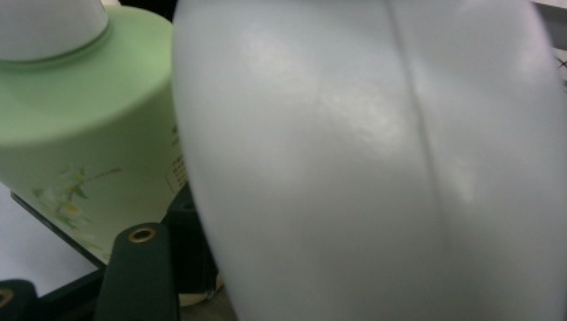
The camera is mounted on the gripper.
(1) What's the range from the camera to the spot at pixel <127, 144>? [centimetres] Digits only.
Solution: 11.5
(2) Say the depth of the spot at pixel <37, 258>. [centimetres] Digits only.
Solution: 24.1
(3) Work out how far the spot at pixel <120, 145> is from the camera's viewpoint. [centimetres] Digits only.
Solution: 11.3
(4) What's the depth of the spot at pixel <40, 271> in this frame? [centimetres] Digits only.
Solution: 23.5
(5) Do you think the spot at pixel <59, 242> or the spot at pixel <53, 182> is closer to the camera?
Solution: spot at pixel <53, 182>
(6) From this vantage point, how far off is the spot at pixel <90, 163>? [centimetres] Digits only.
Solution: 11.2
